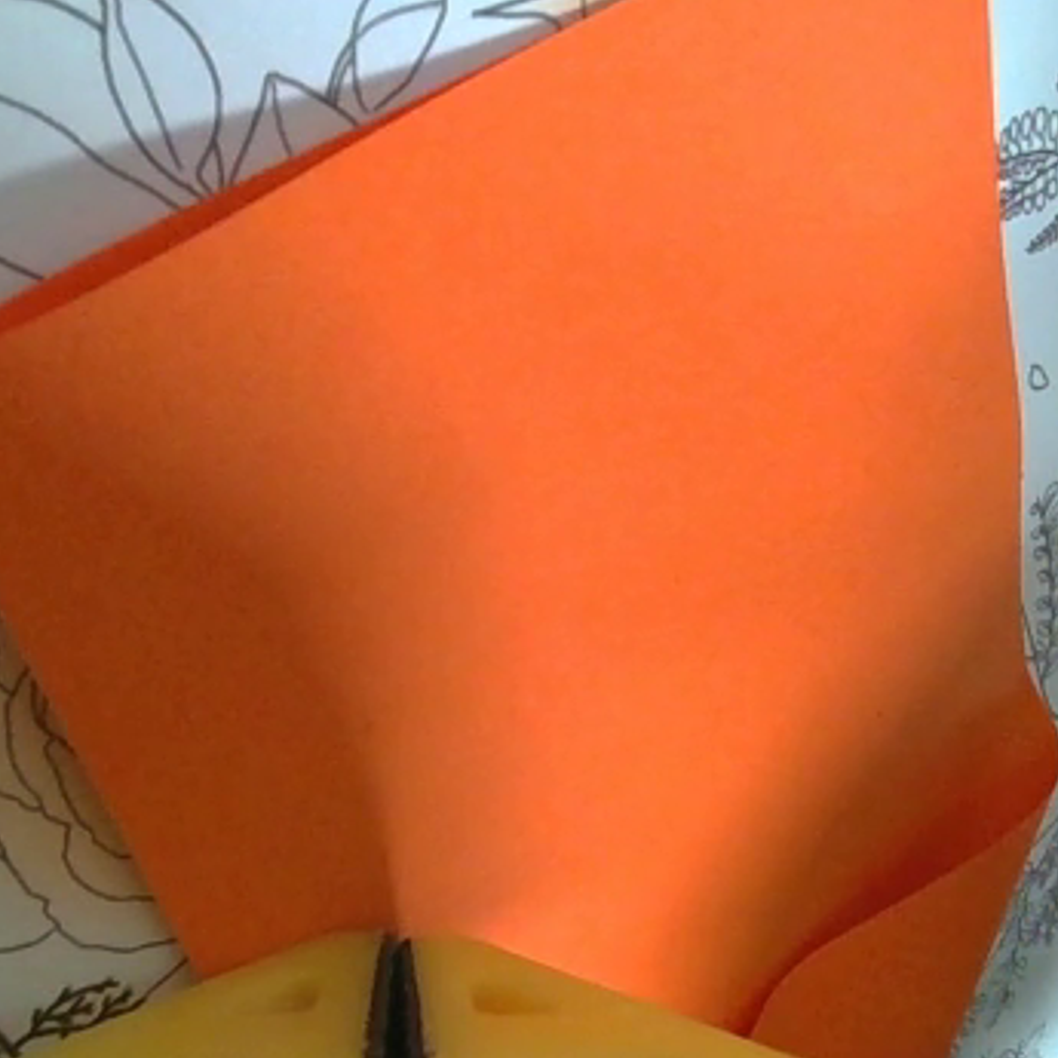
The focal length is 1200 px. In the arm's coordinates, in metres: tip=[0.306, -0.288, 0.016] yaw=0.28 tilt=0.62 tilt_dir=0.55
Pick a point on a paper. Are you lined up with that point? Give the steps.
Paper: pixel (547, 427)
Spot straight below the gripper: (385, 979)
Error right in the picture ~ 0.014 m
Error up in the picture ~ 0.043 m
Picture right, in the arm's axes = (cos(yaw), sin(yaw)) = (cos(0.28), sin(0.28)) = (0.961, 0.276)
Picture up, in the arm's axes = (-sin(yaw), cos(yaw)) = (-0.276, 0.961)
Move = error right * picture right + error up * picture up = 0.014 * (0.961, 0.276) + 0.043 * (-0.276, 0.961) = (0.002, 0.045) m
Target = tip + move = (0.306, -0.288) + (0.002, 0.045) = (0.308, -0.243) m
Distance to move = sqrt(0.002**2 + 0.045**2) = 0.045 m
Lined up (within 0.02 m)? 0.045 >= 0.02, so no
